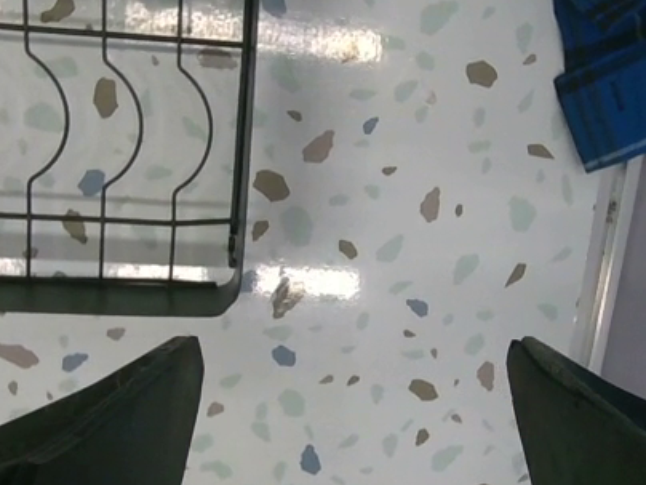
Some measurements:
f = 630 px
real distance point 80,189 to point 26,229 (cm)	4
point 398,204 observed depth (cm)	37
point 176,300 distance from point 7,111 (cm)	13
